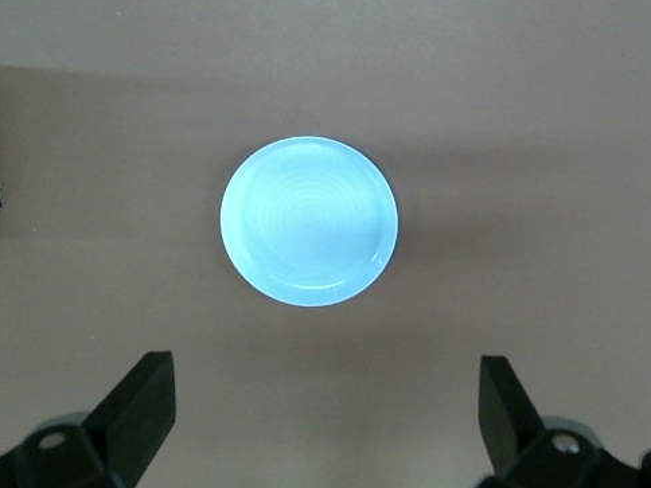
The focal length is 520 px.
hand lateral shift for the plate at [307, 210] (m; positive means left):
0.05
the plate at [307, 210] ahead of fingertips along the tool axis (m):
0.40
